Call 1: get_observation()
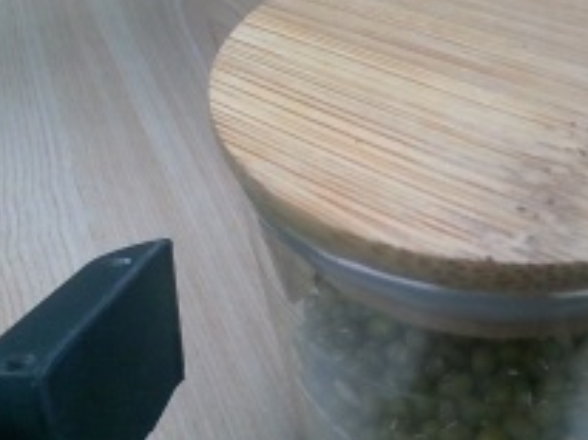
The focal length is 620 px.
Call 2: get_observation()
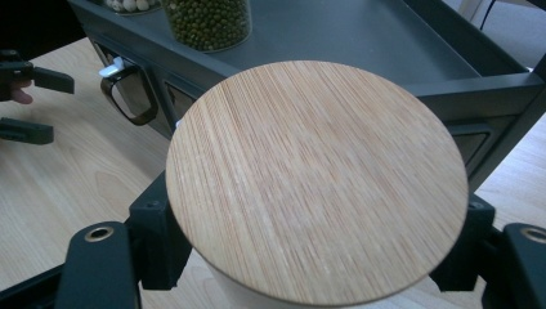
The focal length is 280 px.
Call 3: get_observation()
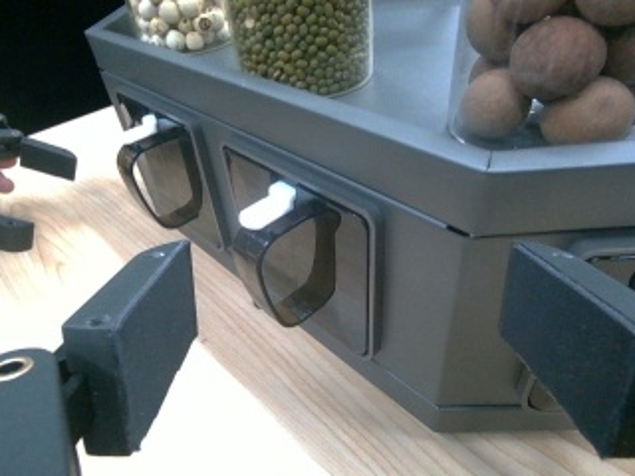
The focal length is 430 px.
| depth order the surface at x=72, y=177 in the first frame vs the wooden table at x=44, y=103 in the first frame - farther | The wooden table at x=44, y=103 in the first frame |
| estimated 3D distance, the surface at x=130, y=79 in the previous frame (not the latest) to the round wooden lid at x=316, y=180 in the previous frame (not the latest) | 24 centimeters |
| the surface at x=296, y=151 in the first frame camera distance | 9 centimeters |
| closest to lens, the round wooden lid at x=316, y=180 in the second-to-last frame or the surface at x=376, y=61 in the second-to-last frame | The round wooden lid at x=316, y=180 in the second-to-last frame |
